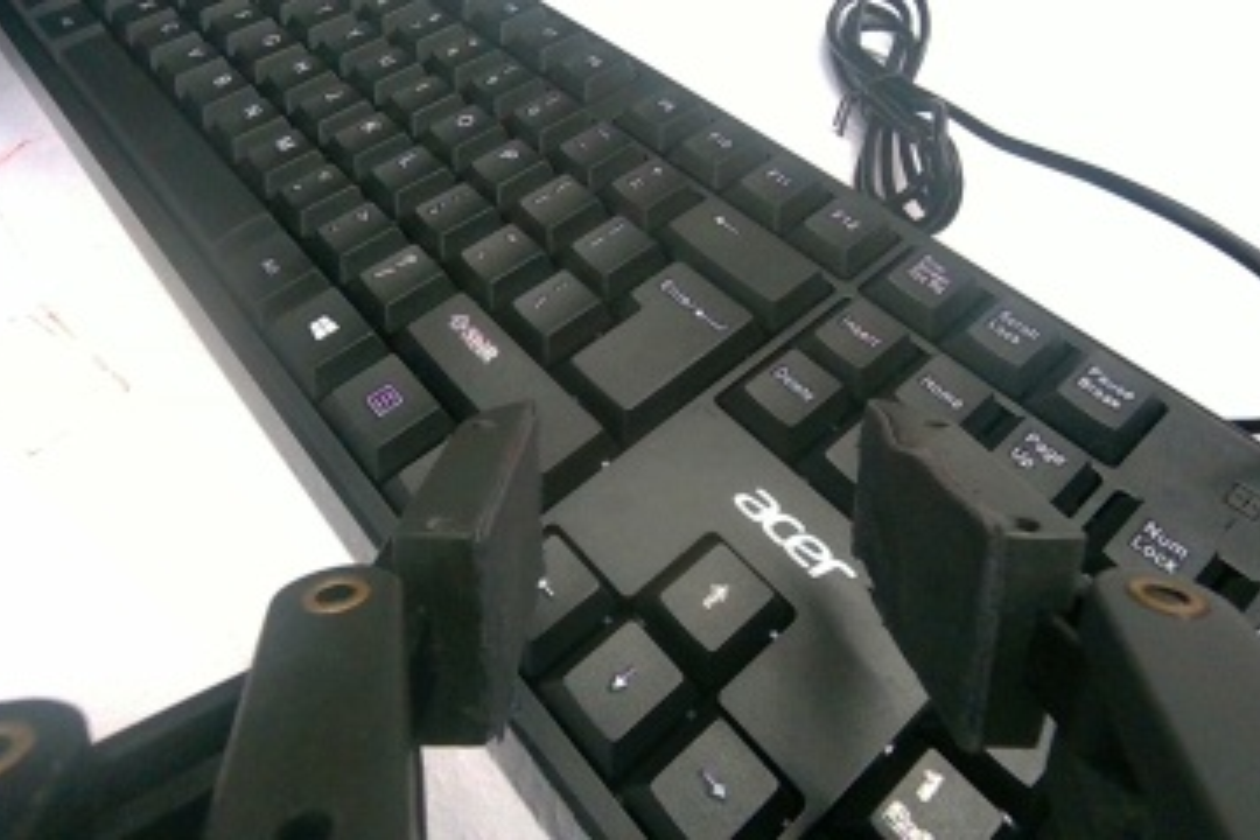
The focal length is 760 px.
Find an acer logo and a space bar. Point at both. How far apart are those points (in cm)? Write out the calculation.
Acer logo: at (806, 551), depth ≈ 12.5 cm
Space bar: at (187, 176), depth ≈ 18.2 cm
Offset in the image plane ≈ 15.8 cm
Depth offset = 18.2 - 12.5 = 5.7 cm
Distance = √(offset in the image plane² + depth offset²) = √(15.8² + 5.7²) = 16.8 cm
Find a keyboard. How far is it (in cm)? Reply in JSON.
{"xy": [470, 225], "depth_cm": 16.6}
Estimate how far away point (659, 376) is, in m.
0.141
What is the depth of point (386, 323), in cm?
15.3
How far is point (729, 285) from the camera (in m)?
0.155
